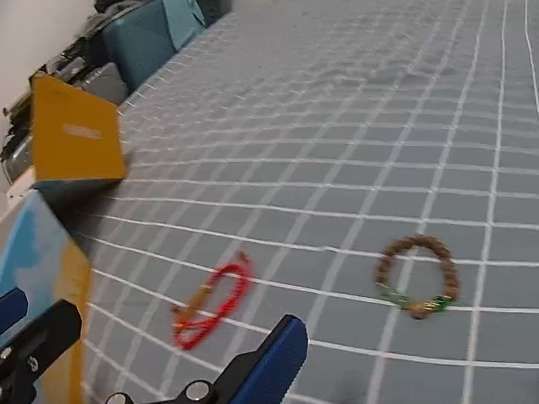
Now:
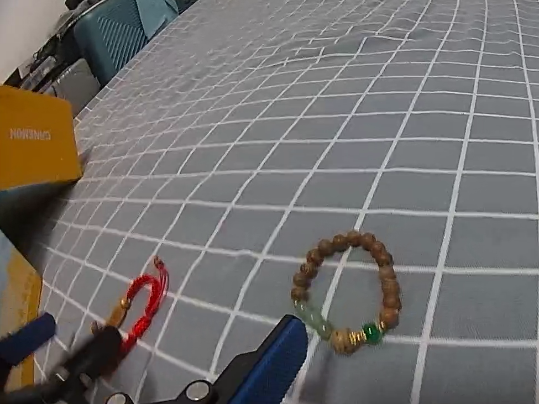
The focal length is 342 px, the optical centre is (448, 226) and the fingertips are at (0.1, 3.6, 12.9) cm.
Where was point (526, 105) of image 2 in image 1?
out of view
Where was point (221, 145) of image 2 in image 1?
[284, 160]
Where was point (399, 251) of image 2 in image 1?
[454, 249]
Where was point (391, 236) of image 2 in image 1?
[447, 239]
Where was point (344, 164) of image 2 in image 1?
[401, 184]
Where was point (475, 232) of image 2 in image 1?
[508, 238]
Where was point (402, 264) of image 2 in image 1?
[457, 258]
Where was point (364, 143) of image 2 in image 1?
[415, 168]
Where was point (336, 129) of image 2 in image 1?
[389, 154]
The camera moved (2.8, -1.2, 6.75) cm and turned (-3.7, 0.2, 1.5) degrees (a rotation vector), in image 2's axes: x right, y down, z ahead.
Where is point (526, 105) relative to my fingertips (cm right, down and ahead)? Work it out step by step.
Match in image 1: out of view, so can't triangulate
Depth ≈ 27.3 cm
Right of the camera ≈ 6.6 cm
Down from the camera ≈ -10.3 cm
Offset = (right, down, depth) - fingertips = (6.6, -10.3, 27.3) - (0.1, 3.6, 12.9) = (6.5, -13.9, 14.4) cm
Between the fingers? no
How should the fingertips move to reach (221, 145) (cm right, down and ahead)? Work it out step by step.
Match in image 1: (284, 160)
Lens distortion: too large to triangulate
Depth ≈ 25.0 cm
Right of the camera ≈ -20.3 cm
Down from the camera ≈ -7.3 cm
Offset = (right, down, depth) - fingertips = (-20.3, -7.3, 25.0) - (0.1, 3.6, 12.9) = (-20.4, -10.9, 12.1) cm
Between the fingers? no
